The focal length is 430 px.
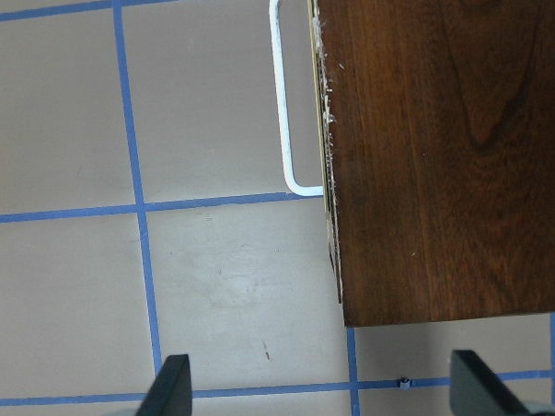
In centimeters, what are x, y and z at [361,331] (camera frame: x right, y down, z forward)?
(10.1, 15.0, 51.6)

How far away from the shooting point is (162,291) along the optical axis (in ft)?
1.74

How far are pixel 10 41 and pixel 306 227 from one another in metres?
0.42

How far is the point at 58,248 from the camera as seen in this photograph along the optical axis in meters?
0.53

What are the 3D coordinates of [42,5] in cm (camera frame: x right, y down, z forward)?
(-27.7, -23.9, 50.6)

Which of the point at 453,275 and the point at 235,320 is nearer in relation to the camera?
the point at 453,275

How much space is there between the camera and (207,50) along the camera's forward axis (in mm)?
498

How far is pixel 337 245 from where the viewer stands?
29.4 cm

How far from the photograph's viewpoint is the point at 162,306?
53.1 centimetres

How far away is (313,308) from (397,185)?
0.891 ft

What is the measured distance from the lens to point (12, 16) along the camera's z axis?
51.0cm

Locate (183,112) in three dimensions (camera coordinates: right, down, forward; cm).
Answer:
(-11.1, -11.3, 50.6)

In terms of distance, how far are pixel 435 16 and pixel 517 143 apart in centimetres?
9.9

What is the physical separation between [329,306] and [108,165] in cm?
31.6

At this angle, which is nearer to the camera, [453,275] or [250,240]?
[453,275]

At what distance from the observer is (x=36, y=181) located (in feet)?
1.73

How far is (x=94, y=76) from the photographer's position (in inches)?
20.06

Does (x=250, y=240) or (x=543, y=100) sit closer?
(x=543, y=100)

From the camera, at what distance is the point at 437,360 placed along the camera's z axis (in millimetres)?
512

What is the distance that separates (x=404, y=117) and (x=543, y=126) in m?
0.09

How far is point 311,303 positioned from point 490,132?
0.31 meters
